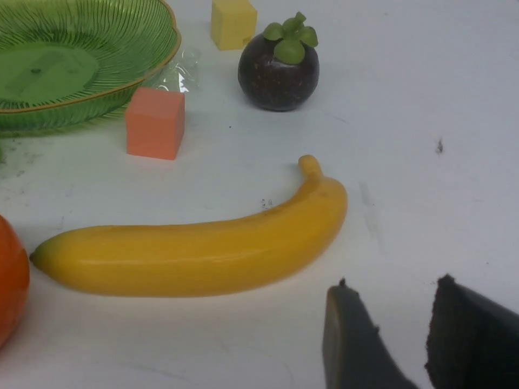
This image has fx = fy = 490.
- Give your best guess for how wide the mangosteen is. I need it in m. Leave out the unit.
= 0.068
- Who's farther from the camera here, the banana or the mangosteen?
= mangosteen
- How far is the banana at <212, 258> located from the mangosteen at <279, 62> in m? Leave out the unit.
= 0.186
